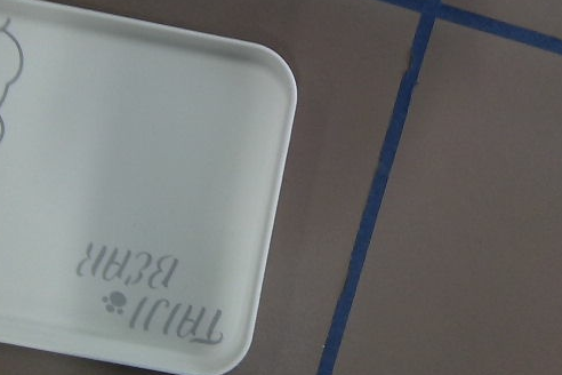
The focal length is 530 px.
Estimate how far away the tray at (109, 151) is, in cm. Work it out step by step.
Real size ≈ 22.8 cm
Edges: (55, 352), (118, 17)
Apparent size = √((118 − 55)² + (352 − 17)²) = 341 px
Distance from the camera = focal length × real size ÷ apparent size = 530 × 22.8 ÷ 341 = 35.4 cm
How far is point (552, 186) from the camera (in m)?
0.366
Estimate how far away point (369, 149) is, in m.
0.360
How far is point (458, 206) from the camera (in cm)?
36.4
